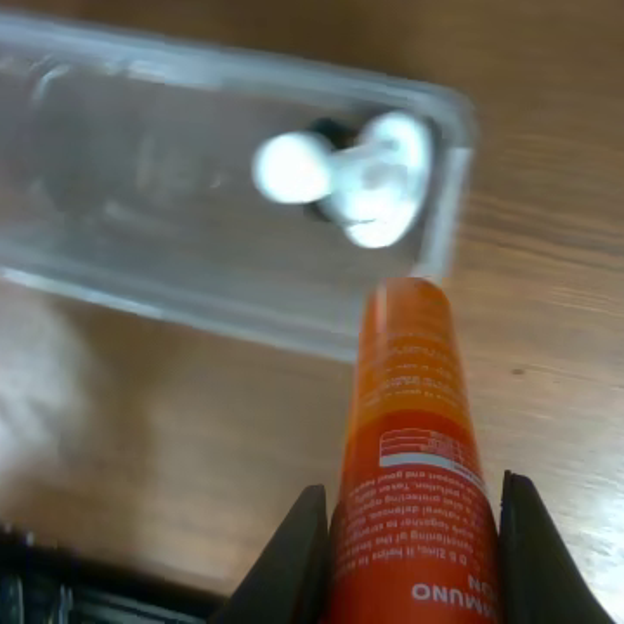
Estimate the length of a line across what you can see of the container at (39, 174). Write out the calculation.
Physical span ≈ 18.7 cm
Edges: (121, 308), (174, 42)
Span in the image = √((174 − 121)² + (308 − 42)²) = 271 px
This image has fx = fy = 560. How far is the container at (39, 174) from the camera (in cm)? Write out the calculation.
Distance from the camera = focal length × physical span ÷ span in the image = 560 × 18.7 ÷ 271 = 38.6 cm
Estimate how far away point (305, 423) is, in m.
0.406
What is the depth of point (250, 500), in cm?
43.1
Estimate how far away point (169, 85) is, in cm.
36.5
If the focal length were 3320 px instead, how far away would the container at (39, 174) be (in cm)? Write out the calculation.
Distance from the camera = focal length × physical span ÷ span in the image = 3320 × 18.7 ÷ 271 = 229.1 cm
